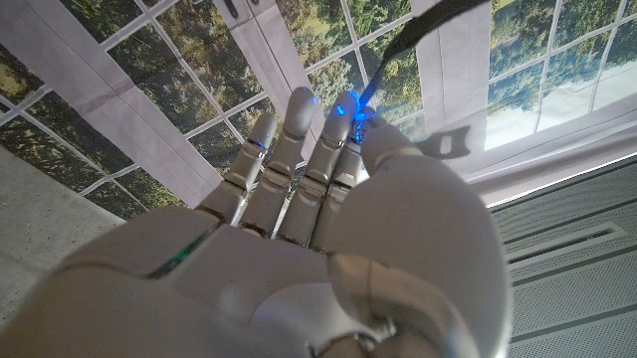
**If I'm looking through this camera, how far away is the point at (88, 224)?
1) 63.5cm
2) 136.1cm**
1

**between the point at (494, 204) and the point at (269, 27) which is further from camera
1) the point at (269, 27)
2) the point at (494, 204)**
2

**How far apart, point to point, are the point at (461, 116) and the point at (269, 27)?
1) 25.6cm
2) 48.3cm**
2

